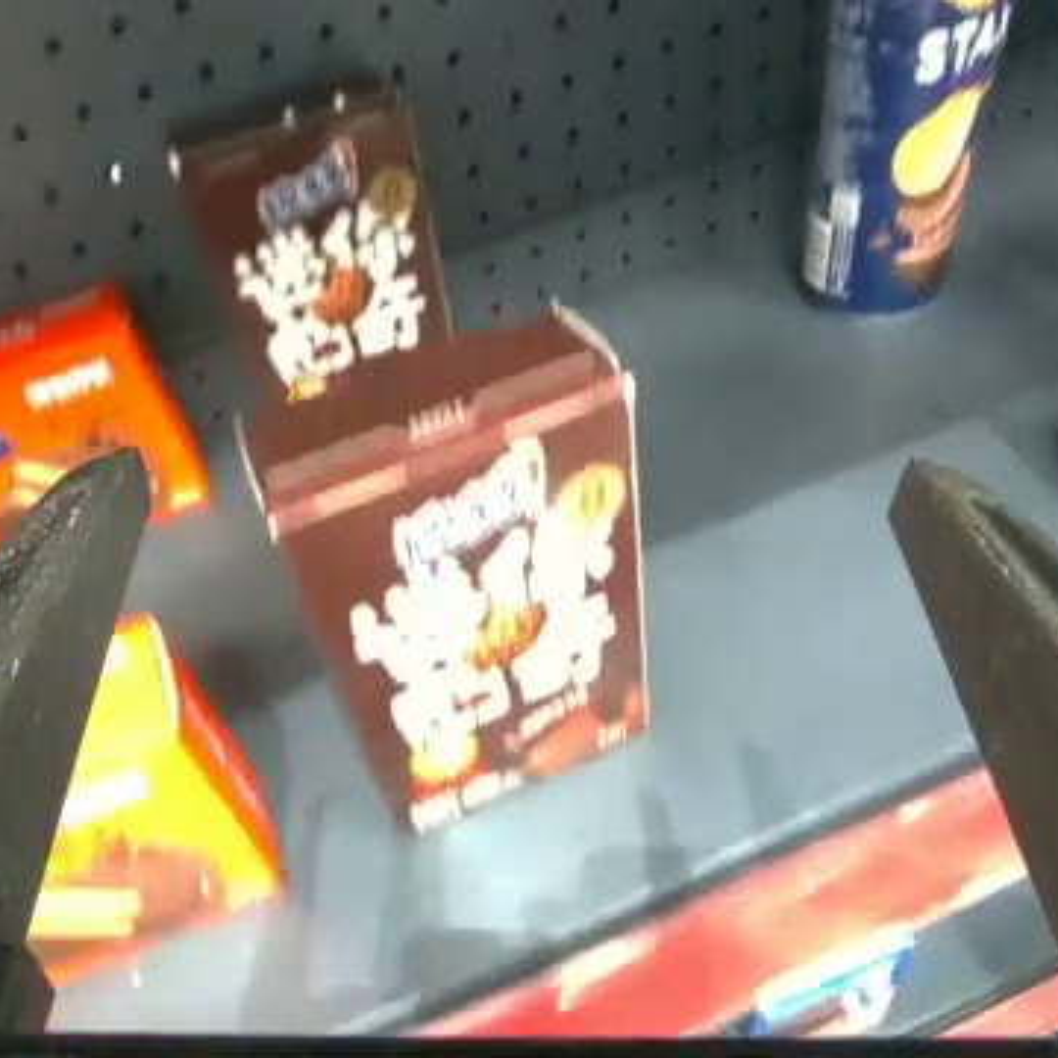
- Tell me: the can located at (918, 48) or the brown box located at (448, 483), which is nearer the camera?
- Of the can located at (918, 48) and the brown box located at (448, 483), the shallower in depth is the brown box.
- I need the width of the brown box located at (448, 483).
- Width-wise, the brown box located at (448, 483) comes in at 8.7 cm.
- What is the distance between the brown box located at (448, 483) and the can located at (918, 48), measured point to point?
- Between the brown box located at (448, 483) and the can located at (918, 48), the distance is 29.3 cm.
